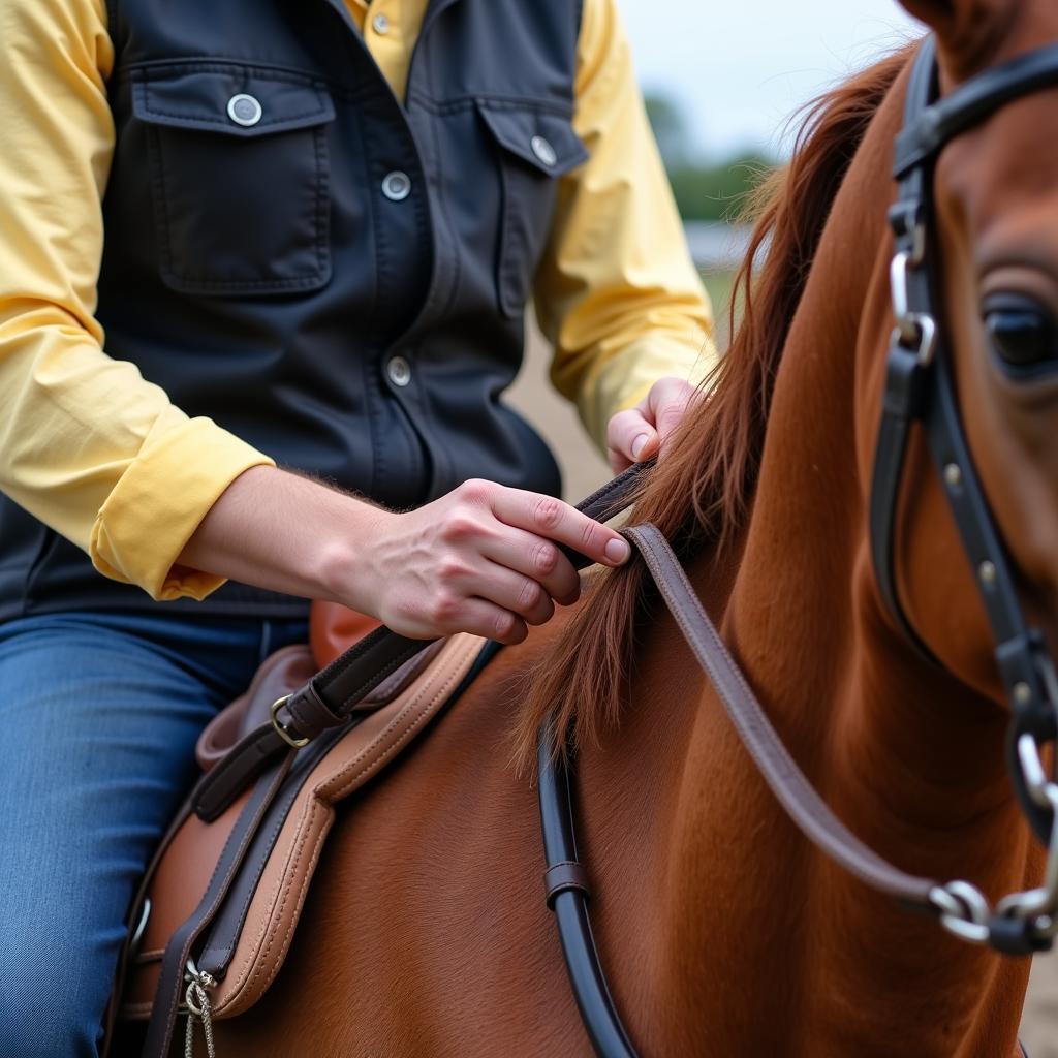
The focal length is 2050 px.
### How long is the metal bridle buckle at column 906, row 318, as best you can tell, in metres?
0.050 m

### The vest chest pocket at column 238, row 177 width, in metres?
0.121 m

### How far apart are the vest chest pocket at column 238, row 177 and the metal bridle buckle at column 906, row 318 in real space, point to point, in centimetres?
65.3 cm

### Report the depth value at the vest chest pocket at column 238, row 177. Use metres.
1.403 m

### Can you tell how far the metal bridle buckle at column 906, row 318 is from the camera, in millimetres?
879 mm

